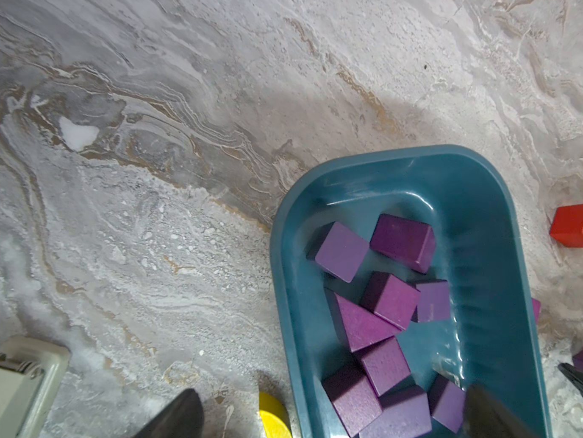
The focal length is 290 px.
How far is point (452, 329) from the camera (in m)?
0.252
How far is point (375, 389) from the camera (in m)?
0.200
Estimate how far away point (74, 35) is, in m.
0.181
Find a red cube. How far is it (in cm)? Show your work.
Position in the image: (578, 224)
Endpoints: (579, 204), (579, 248)
Span in the image = 248 - 204 = 44 px
Real span ≈ 3.9 cm
Depth = focal length * real span / span in the image = 290 * 3.9 / 44 = 25.7 cm
